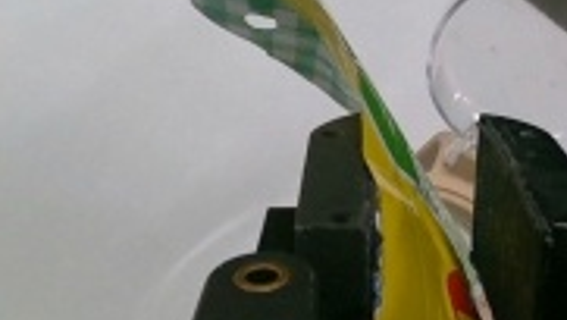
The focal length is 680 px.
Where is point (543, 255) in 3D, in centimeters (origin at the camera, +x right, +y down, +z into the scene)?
(3.0, 1.1, 7.5)

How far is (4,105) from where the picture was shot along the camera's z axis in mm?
304

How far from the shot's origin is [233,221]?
308 mm

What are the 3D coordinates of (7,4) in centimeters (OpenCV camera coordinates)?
(-12.4, -7.1, 32.4)

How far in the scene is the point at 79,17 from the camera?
1.090ft

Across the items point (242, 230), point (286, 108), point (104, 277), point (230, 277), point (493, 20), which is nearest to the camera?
point (230, 277)

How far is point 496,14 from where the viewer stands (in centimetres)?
20.0

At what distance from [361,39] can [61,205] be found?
17.9cm

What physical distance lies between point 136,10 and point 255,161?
9.6 cm

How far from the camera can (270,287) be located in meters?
0.073

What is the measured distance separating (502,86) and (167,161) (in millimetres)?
158

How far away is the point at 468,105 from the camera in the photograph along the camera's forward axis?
0.217 m

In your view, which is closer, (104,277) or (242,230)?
(104,277)

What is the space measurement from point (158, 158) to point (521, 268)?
0.246 meters

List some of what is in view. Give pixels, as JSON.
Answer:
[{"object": "bag", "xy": [421, 305]}]

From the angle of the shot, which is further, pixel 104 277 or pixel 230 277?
pixel 104 277

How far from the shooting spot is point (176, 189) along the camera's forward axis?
30.7 centimetres

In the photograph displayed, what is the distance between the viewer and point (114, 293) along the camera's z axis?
0.923ft
